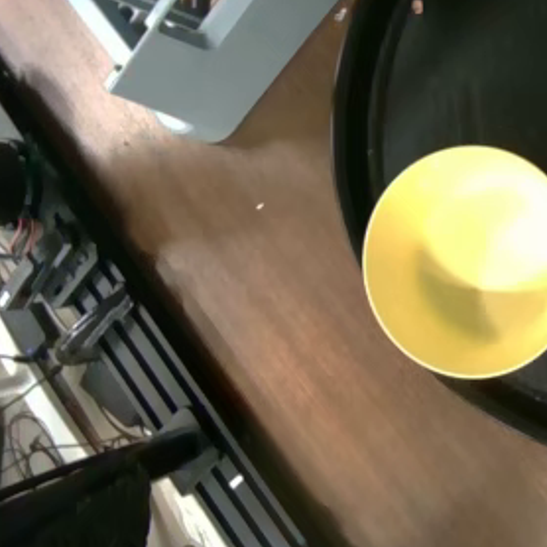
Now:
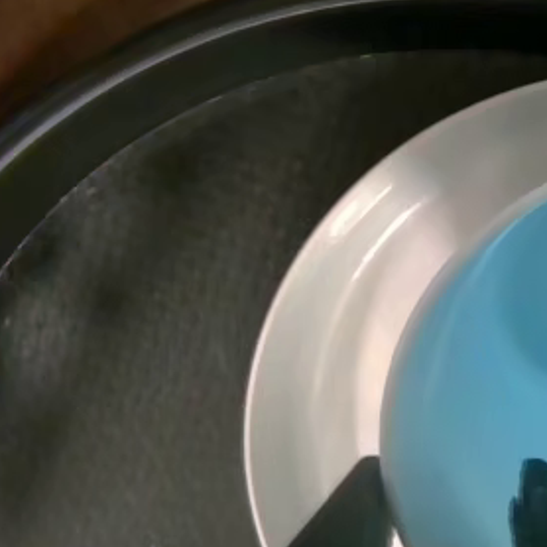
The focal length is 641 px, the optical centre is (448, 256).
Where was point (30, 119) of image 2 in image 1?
out of view
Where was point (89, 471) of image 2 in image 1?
out of view
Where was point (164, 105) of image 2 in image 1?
out of view
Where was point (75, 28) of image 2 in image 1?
out of view
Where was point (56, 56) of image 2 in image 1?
out of view
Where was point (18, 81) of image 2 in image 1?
out of view
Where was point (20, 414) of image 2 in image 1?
out of view
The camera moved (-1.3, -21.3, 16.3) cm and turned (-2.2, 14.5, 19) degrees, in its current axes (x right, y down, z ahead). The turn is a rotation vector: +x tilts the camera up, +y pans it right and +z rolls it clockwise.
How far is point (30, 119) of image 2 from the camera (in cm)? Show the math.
Same point in image 1: out of view, so can't triangulate
Depth ≈ 15.6 cm
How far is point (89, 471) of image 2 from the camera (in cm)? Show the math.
Same point in image 1: out of view, so can't triangulate
Depth ≈ 18.8 cm
